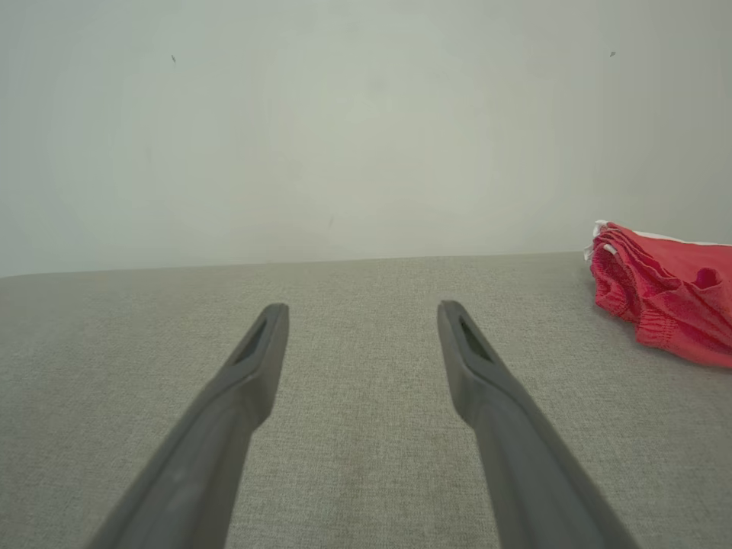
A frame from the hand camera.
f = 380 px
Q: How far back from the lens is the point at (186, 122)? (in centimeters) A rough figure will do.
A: 56
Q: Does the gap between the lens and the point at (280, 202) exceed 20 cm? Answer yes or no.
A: Yes.
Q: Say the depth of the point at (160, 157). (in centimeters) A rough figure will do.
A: 59
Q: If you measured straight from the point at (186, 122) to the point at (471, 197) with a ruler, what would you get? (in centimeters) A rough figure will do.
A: 43
